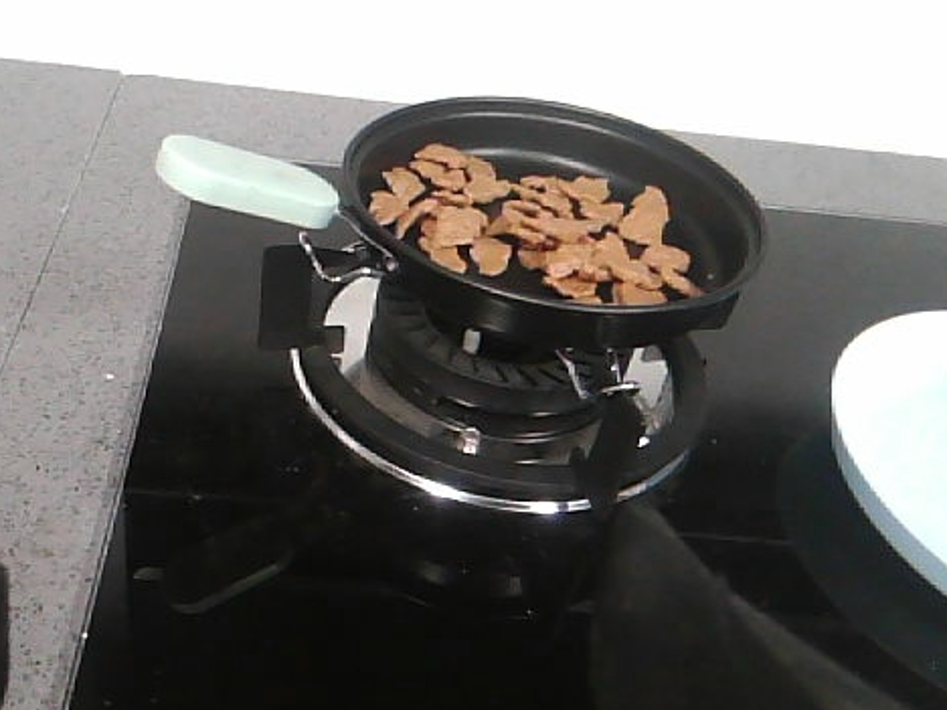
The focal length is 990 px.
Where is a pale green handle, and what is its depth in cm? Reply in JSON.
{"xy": [227, 176], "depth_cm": 31.2}
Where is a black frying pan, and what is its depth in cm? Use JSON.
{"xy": [527, 136], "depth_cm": 45.3}
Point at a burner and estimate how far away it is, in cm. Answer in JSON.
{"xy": [470, 417], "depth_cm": 38.4}
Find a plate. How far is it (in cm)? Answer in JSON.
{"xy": [905, 377], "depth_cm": 44.2}
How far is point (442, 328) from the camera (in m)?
0.401
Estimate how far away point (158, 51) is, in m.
0.632
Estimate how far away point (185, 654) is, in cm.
31.4
